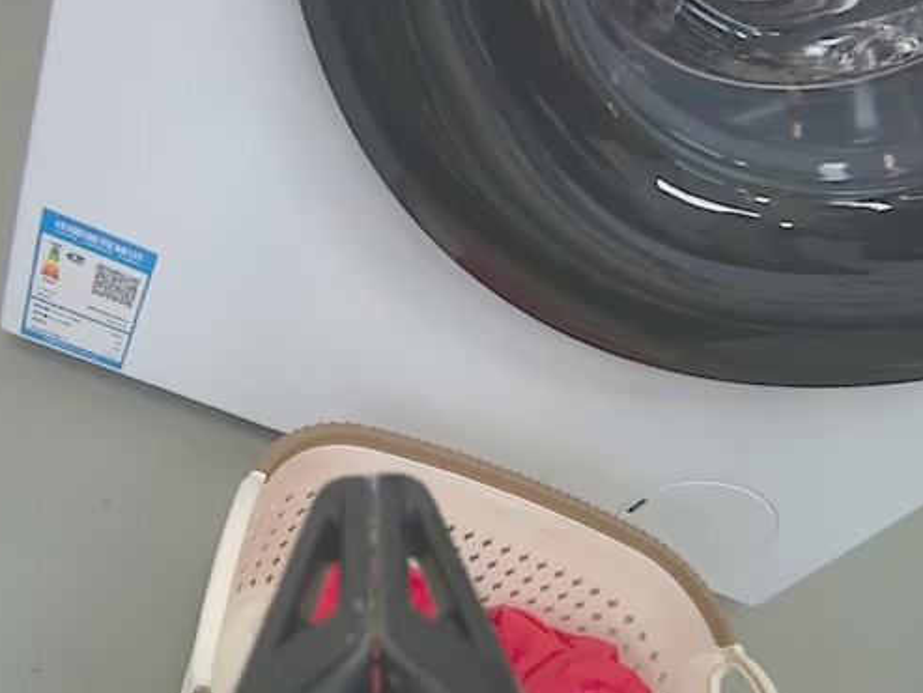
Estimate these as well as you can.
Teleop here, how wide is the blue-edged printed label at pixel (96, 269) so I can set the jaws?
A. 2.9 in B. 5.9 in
A

